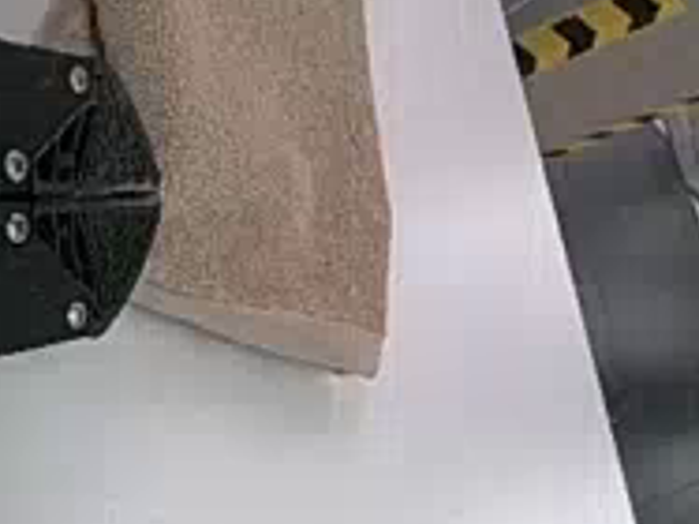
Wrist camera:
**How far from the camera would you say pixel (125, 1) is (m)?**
Its depth is about 0.261 meters.

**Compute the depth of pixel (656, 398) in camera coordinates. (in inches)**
Approximately 146.4 inches.

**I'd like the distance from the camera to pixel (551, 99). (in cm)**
Its depth is about 258.4 centimeters.

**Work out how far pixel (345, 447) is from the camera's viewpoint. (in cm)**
Pixel (345, 447) sits about 32.0 centimeters away.

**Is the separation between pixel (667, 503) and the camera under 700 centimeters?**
Yes

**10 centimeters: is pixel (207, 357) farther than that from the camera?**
Yes

